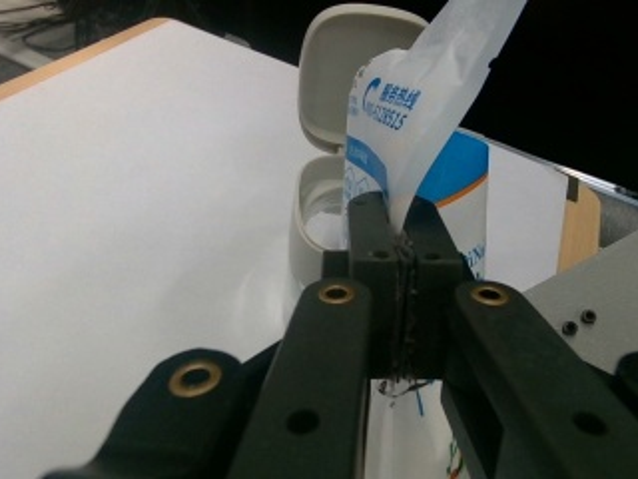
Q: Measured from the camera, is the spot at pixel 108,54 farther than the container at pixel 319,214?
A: yes
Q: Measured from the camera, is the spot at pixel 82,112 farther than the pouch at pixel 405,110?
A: yes
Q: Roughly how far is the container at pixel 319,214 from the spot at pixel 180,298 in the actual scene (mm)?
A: roughly 118 mm
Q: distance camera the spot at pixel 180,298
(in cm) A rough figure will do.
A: roughly 30 cm
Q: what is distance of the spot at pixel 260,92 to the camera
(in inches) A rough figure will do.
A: roughly 18 in
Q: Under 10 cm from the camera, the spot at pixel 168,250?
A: no
